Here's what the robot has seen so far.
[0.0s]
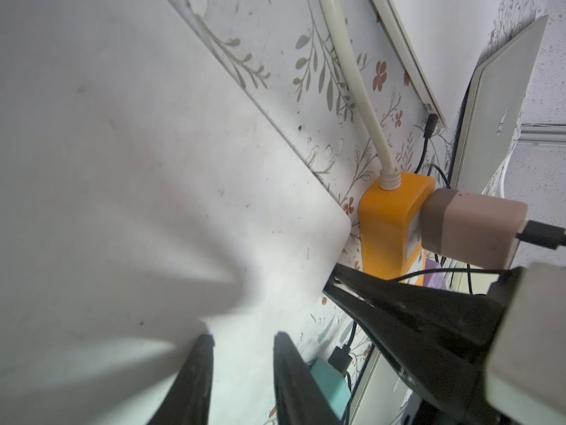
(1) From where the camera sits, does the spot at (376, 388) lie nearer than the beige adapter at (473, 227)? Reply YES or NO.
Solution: YES
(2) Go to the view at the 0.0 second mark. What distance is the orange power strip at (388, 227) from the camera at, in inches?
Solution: Along the camera's viewing axis, the orange power strip at (388, 227) is 7 inches out.
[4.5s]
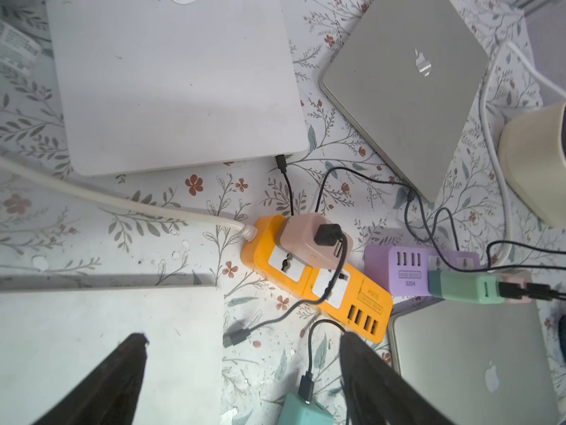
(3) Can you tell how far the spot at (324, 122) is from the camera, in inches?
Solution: Looking through the camera, the spot at (324, 122) is about 11 inches away.
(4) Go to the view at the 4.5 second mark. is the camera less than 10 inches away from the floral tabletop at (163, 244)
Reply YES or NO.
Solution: YES
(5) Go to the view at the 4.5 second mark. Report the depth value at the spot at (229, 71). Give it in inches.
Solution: Measured from the camera, the spot at (229, 71) is 8 inches away.
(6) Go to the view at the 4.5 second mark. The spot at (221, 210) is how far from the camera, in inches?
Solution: The camera is separated from the spot at (221, 210) by 8 inches.
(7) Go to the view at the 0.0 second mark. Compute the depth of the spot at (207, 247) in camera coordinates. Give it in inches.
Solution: Measured from the camera, the spot at (207, 247) is 3 inches away.
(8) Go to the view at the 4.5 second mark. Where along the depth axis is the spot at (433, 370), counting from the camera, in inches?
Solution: In camera coordinates, the spot at (433, 370) has a depth of 12 inches.
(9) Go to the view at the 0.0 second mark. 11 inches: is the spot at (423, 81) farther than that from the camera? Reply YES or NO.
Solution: NO
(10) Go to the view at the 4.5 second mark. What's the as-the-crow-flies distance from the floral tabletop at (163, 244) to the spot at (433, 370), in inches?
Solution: The distance separating the floral tabletop at (163, 244) and the spot at (433, 370) is roughly 13 inches.
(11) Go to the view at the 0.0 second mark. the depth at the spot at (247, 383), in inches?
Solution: The spot at (247, 383) is at a depth of 5 inches.
